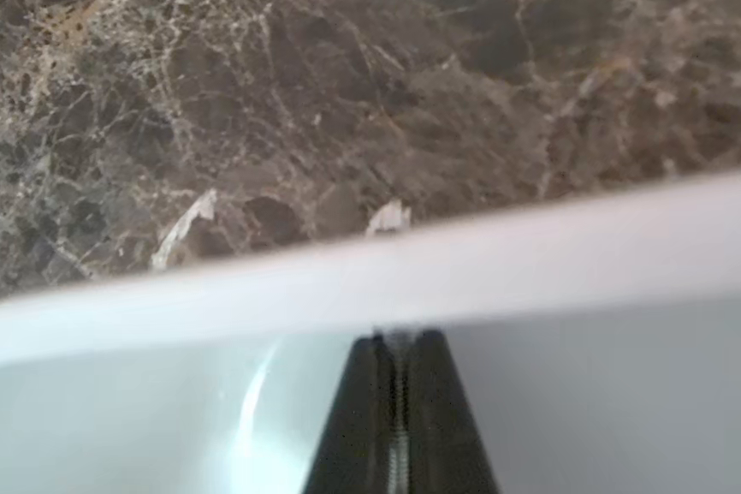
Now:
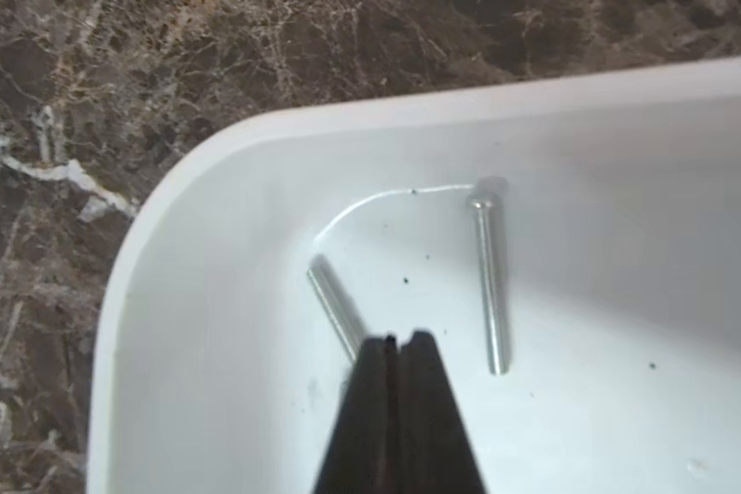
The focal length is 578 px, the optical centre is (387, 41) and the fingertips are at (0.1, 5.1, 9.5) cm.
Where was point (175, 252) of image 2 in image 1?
out of view
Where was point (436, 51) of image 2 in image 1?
[388, 63]
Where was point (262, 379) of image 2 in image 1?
out of view
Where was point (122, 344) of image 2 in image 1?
out of view
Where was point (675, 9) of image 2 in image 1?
out of view
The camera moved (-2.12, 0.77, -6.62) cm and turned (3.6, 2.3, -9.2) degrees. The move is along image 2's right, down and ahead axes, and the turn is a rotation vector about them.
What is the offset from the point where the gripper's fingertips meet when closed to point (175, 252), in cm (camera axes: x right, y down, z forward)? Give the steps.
Match in image 1: out of view, so can't triangulate
Estimated depth: about 13.6 cm
Right of the camera: about -5.0 cm
Down from the camera: about 4.6 cm
From the fingertips = (right, down, depth) - fingertips = (-5.0, 4.6, 13.6) - (0.1, 5.1, 9.5) = (-5.1, -0.5, 4.1) cm
Between the fingers? no
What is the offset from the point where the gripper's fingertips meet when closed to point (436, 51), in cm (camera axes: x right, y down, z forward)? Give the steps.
Match in image 1: (388, 63)
Lens distortion: small
Without the rotation = (388, 63) rotated by (-3.6, -2.3, 9.2) degrees = (358, 97)
Disparity in x = 358 - 436 = -78 px
Pixels from centre = 358 - 387 = -29 px
Depth = (focal length * move right - pixels from centre * move ahead) / disparity = (578 * (-2.12) - (-29) * (-6.62)) / (-78) = (-1225.36 - 191.98) / (-78) = -1417.34 / (-78) = 18.2 cm
Right of the camera = (x - centre x) * depth / focal length = (436 - 387) * 18.2 / 578 = 1.5 cm
Down from the camera = (y - centre y) * depth / focal length = (51 - 41) * 18.2 / 578 = 0.3 cm
From the fingertips = (right, down, depth) - fingertips = (1.5, 0.3, 18.2) - (0.1, 5.1, 9.5) = (1.4, -4.8, 8.7) cm
Between the fingers? no
